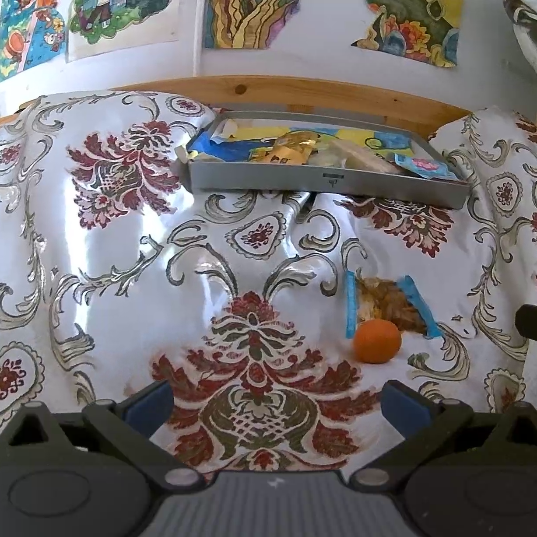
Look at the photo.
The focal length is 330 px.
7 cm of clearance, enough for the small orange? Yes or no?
Yes.
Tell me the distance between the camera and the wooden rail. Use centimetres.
49.7 cm.
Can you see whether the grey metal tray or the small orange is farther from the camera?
The grey metal tray.
